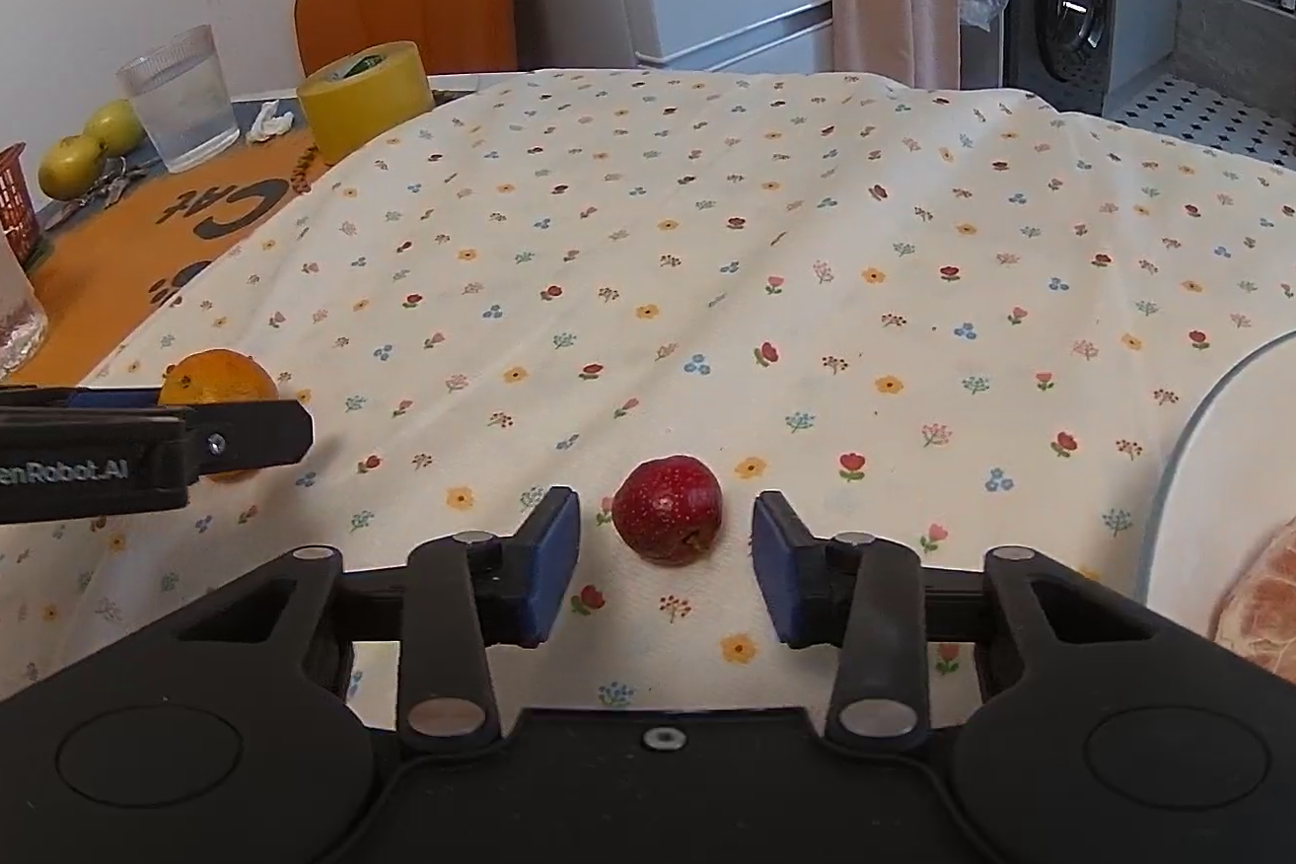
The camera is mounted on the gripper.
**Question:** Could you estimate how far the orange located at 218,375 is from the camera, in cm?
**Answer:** 20.0 cm

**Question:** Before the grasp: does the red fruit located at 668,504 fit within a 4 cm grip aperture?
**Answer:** Yes

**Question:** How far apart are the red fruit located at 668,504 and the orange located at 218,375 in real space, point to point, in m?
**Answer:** 0.148 m

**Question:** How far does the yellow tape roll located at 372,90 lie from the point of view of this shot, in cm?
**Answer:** 38.3 cm

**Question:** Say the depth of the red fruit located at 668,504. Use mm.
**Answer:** 160 mm

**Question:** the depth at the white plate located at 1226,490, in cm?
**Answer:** 11.8 cm

